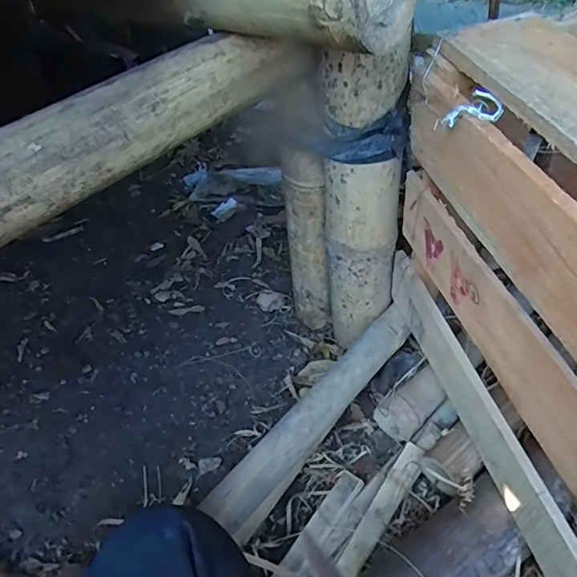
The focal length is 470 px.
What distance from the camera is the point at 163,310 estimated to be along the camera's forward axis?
0.805m

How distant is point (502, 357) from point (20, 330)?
73.3cm

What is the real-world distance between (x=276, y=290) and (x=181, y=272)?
0.198 meters

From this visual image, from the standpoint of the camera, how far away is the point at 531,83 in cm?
30.2

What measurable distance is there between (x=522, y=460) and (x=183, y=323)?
53.9cm

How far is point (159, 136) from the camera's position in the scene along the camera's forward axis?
1.203 feet

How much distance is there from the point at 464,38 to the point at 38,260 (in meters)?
0.850

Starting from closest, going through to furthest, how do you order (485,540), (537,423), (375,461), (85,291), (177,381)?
1. (537,423)
2. (485,540)
3. (375,461)
4. (177,381)
5. (85,291)

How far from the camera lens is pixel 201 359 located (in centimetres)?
72.0

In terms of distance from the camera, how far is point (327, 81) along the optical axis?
0.427 meters

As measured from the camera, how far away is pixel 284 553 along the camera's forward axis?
518mm

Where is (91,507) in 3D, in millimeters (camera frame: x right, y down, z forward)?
(-244, 272, 581)

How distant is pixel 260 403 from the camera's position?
25.92 inches

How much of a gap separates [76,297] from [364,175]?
59.6 cm

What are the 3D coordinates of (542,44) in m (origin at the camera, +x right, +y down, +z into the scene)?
(0.183, -0.176, 0.337)

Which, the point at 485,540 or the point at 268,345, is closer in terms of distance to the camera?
the point at 485,540

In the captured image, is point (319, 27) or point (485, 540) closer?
point (319, 27)

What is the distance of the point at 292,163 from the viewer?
1.795ft

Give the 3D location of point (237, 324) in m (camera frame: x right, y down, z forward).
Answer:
(-0.084, 0.059, 0.771)

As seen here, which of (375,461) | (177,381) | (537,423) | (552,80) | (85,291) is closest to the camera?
(552,80)

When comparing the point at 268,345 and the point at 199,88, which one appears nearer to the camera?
the point at 199,88

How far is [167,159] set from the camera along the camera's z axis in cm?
117.6

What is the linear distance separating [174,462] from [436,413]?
0.345 m
